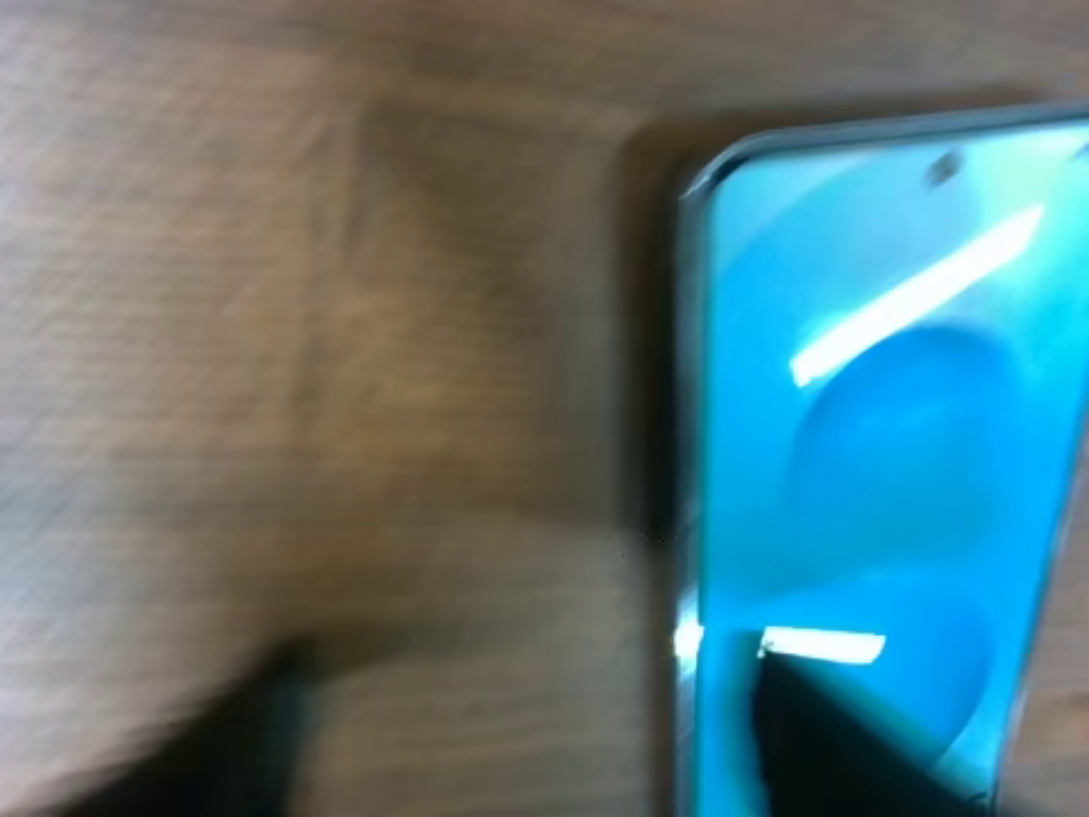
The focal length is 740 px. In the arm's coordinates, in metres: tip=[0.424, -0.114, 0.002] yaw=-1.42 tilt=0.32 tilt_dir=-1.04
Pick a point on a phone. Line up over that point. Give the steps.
Phone: pixel (906, 246)
Spot straight below the gripper: (499, 613)
Error right in the picture ≈ 0.053 m
Error up in the picture ≈ 0.053 m
Picture right, in the arm's axes = (cos(yaw), sin(yaw)) = (cos(-1.42), sin(-1.42)) = (0.150, -0.989)
Picture up, in the arm's axes = (-sin(yaw), cos(yaw)) = (0.989, 0.150)
Move = error right × picture right + error up × picture up = 0.053 × (0.150, -0.989) + 0.053 × (0.989, 0.150) = (0.060, -0.044) m
Target = tip + move = (0.424, -0.114) + (0.060, -0.044) = (0.484, -0.158) m
Length of the move = √(0.060² + (-0.044)²) = 0.074 m
Lined up before moving (within 0.02 m)? 0.074 ≥ 0.02, so no
